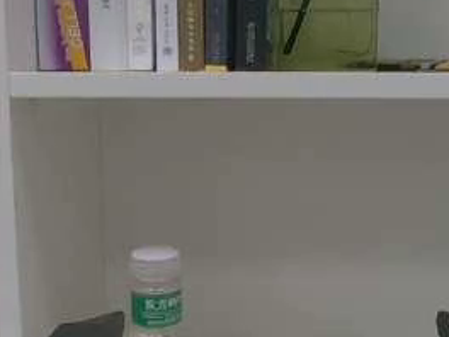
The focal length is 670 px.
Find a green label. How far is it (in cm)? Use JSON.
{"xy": [160, 310], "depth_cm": 53.0}
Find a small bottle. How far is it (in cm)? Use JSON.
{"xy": [337, 34], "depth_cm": 58.0}
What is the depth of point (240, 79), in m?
0.47
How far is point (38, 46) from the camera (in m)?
0.54
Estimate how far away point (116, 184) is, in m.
0.74
